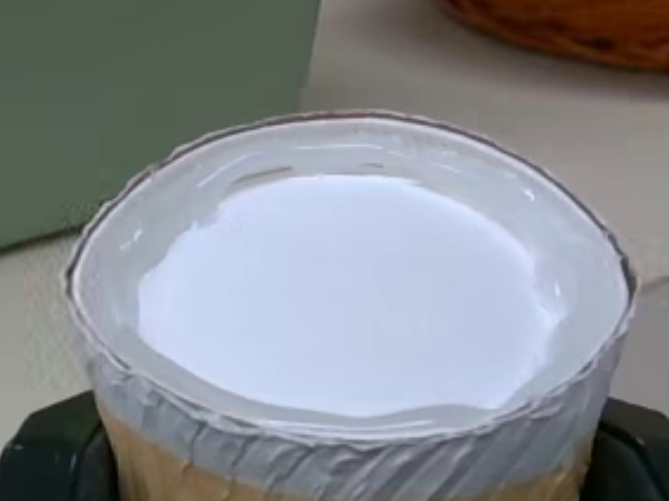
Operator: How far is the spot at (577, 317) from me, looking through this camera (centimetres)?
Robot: About 8.4 centimetres.
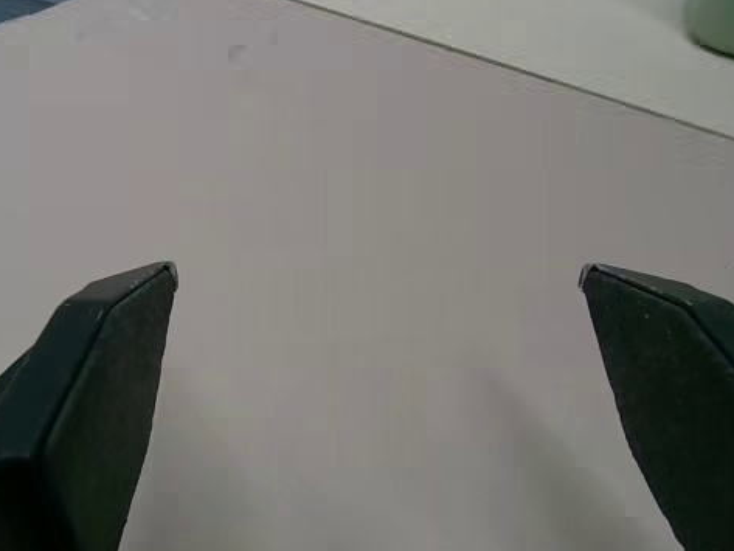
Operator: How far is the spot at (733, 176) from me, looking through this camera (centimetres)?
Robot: About 24.6 centimetres.
